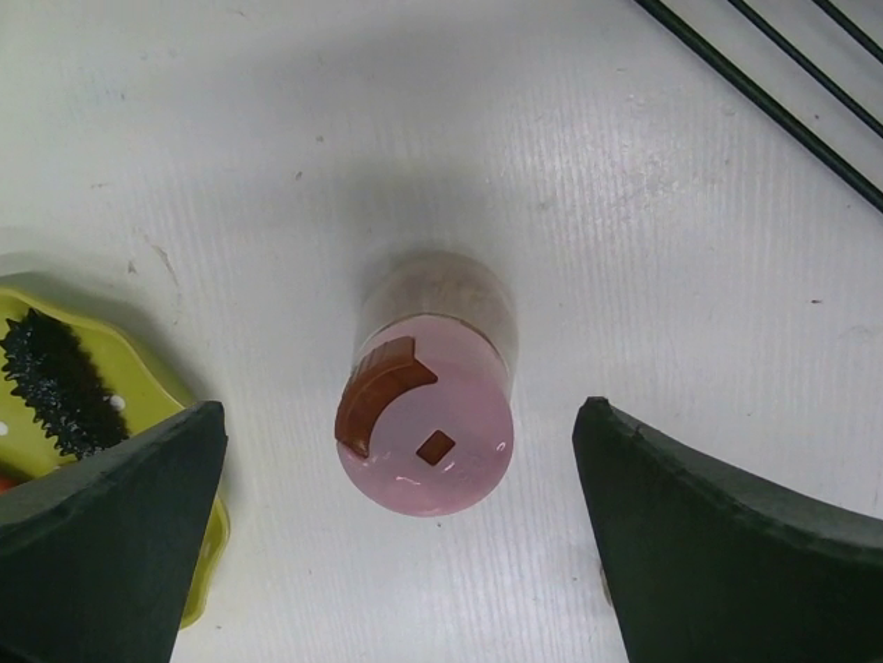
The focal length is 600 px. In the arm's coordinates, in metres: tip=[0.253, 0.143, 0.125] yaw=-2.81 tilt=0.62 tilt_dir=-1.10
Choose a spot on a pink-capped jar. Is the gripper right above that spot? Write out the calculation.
Pink-capped jar: at (423, 422)
Where the gripper would land: (401, 409)
Gap right in the picture ~ 0.005 m
Gap up in the picture ~ -0.003 m
Picture right, in the arm's axes = (cos(yaw), sin(yaw)) = (cos(-2.81), sin(-2.81)) = (-0.946, -0.326)
Picture up, in the arm's axes = (-sin(yaw), cos(yaw)) = (0.326, -0.946)
Move = gap right * picture right + gap up * picture up = 0.005 * (-0.946, -0.326) + (-0.003) * (0.326, -0.946) = (-0.006, 0.001) m
New position = tip + move = (0.253, 0.143) + (-0.006, 0.001) = (0.247, 0.144) m
Distance to move = sqrt((-0.006)**2 + 0.001**2) = 0.006 m
Lined up (within 0.02 m)? 0.006 < 0.02, so yes
